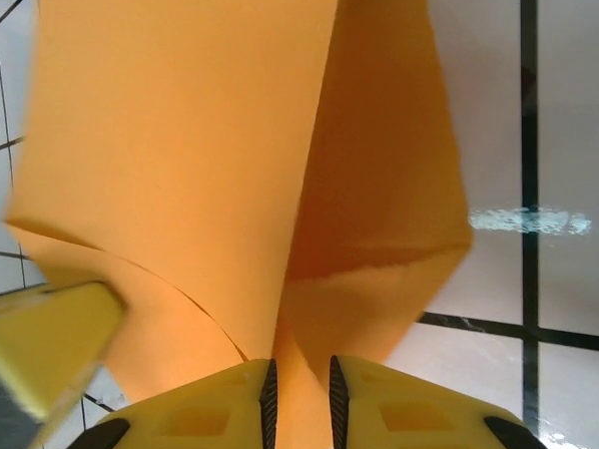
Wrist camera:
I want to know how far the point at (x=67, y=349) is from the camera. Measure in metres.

0.120 m from the camera.

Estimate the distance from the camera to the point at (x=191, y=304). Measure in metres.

The point at (x=191, y=304) sits about 0.119 m away.

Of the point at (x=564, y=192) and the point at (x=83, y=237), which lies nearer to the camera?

The point at (x=564, y=192) is nearer the lens.

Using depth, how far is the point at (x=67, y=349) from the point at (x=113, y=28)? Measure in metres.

I'd say 0.095 m.

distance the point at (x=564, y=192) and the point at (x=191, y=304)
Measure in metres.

Close to 0.106 m.

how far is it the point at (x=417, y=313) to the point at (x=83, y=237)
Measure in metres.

I get 0.107 m.

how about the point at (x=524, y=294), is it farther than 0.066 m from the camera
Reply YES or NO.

YES

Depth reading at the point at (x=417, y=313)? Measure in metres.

Maybe 0.124 m.

